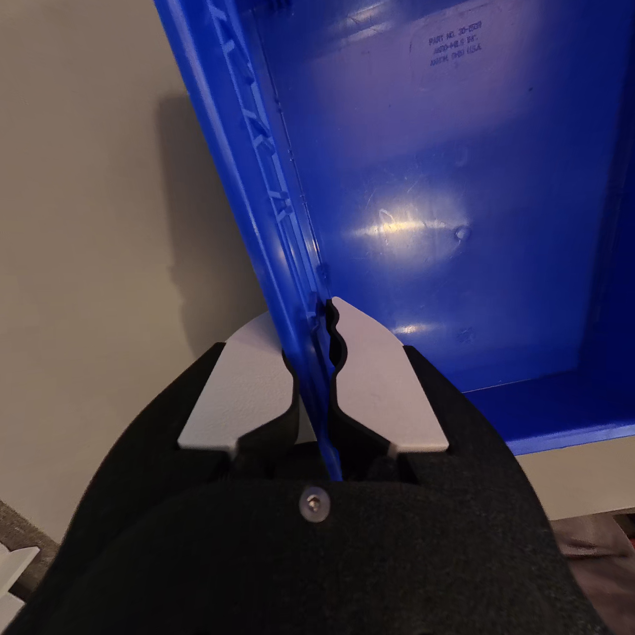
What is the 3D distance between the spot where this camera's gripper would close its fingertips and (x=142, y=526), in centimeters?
11.2

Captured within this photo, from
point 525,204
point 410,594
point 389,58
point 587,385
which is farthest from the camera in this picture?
point 587,385

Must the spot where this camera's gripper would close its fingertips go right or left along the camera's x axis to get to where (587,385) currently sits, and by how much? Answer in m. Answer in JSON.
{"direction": "right", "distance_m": 0.197}

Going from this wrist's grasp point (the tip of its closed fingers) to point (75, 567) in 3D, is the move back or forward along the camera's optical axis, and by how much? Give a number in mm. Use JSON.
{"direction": "back", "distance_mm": 100}

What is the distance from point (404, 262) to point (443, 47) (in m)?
0.11

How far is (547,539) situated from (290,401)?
58mm

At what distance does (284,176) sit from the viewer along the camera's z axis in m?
0.13

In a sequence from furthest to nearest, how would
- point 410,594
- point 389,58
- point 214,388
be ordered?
point 389,58
point 214,388
point 410,594

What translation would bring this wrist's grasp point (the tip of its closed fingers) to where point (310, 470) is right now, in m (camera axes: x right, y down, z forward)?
(-0.005, 0.148, 0.099)

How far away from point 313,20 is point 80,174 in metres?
0.15

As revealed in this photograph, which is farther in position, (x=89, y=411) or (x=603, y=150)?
(x=89, y=411)

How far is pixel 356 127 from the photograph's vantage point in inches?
5.75

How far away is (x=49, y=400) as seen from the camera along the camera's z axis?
224mm

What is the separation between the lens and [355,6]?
127mm

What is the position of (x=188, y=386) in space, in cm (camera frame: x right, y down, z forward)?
(-3.8, 2.0, 7.8)

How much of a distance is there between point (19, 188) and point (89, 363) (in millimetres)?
124

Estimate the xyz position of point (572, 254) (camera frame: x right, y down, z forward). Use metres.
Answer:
(0.166, -0.041, 0.174)

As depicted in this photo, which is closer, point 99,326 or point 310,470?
point 99,326

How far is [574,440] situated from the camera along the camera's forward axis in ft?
0.57

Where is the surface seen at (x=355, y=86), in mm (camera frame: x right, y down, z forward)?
(20, -120, 139)

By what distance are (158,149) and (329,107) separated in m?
0.10

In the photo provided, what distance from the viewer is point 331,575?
1.62 inches

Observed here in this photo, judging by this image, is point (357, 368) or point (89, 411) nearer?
point (357, 368)

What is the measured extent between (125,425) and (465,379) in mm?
292

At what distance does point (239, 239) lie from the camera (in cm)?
17.2

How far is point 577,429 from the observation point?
0.17m

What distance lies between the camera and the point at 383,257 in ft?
0.57
